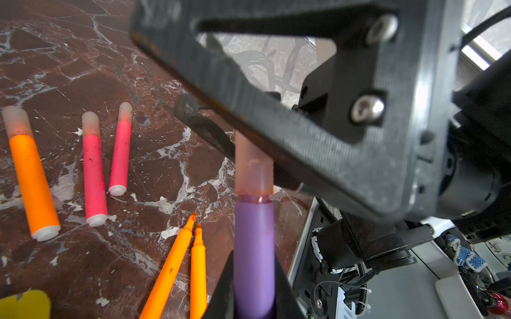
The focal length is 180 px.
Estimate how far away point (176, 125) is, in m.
0.30
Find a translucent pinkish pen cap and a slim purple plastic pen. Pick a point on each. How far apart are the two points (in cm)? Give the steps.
Translucent pinkish pen cap: pixel (89, 117), depth ≈ 21.6 cm
Slim purple plastic pen: pixel (261, 277), depth ≈ 6.3 cm
Gap across the image ≈ 21.8 cm
Depth gap = 21.6 - 6.3 = 15.3 cm
Distance = √(gap across the image² + depth gap²) = √(21.8² + 15.3²) = 26.6 cm
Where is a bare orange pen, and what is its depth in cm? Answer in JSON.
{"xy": [157, 300], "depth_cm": 15.9}
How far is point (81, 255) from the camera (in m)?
0.16
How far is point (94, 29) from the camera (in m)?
0.33
